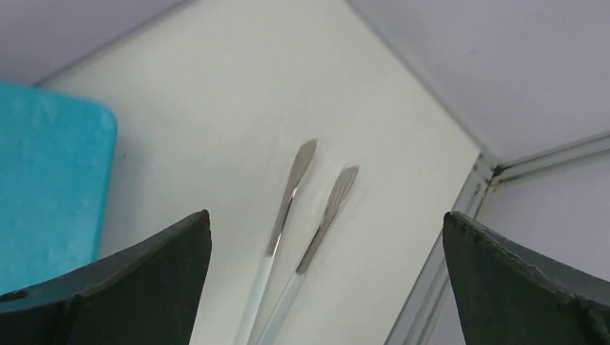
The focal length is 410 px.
The camera is separated from pixel (500, 19) by 524 mm.
Between pixel (361, 299) and pixel (549, 284), the more distant from the lens is pixel (361, 299).
The distance separating pixel (503, 252) and pixel (500, 19) is roughly 524 mm.
Between pixel (503, 252) and pixel (330, 186), the one lying at greater depth is pixel (330, 186).
The depth of pixel (374, 267) is 507 mm.
Seen from the camera, pixel (273, 106) lies at a depth of 503 mm.
